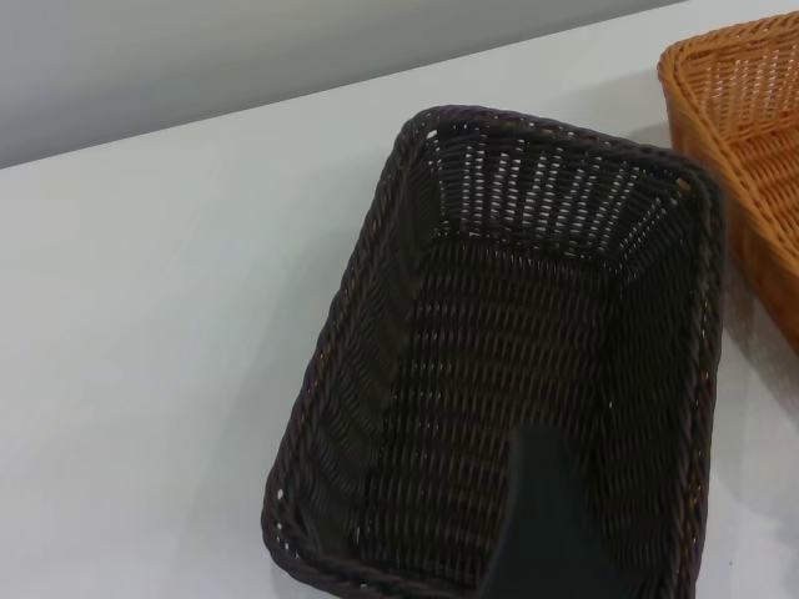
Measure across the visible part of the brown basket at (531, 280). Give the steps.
Physical size ≈ 20.6 cm
Edge pixels: (317, 344), (714, 377)
Size in pixels = sqrt((714 - 317)^2 + (377 - 344)^2) = 398 px
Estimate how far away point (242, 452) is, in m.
0.48
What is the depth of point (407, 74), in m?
0.66
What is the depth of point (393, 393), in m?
0.49
